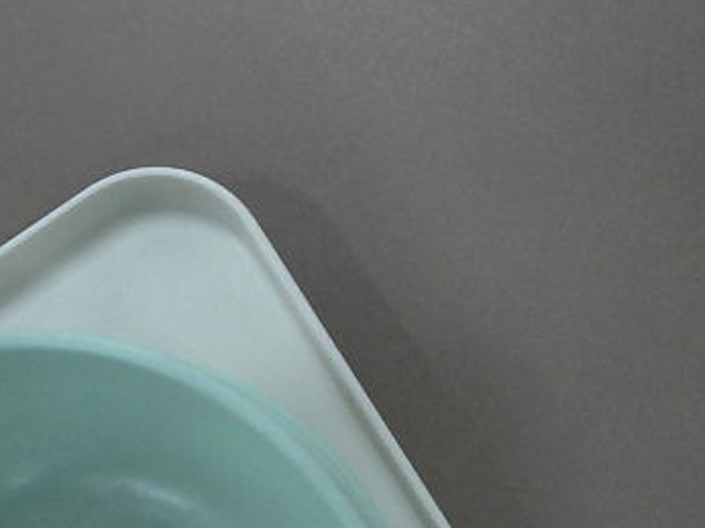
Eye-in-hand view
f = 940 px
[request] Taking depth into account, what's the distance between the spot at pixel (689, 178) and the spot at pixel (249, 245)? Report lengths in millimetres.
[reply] I'd say 118 mm.
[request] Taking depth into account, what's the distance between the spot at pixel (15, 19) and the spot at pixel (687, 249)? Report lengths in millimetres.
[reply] I'd say 202 mm.
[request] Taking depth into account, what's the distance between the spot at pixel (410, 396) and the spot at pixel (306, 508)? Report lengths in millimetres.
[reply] I'd say 60 mm.
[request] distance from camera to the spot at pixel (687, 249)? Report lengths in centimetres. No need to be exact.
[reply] Estimated at 24 cm.
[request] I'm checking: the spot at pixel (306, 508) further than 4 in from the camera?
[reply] Yes.
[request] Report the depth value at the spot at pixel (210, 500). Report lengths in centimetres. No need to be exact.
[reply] Roughly 21 cm.
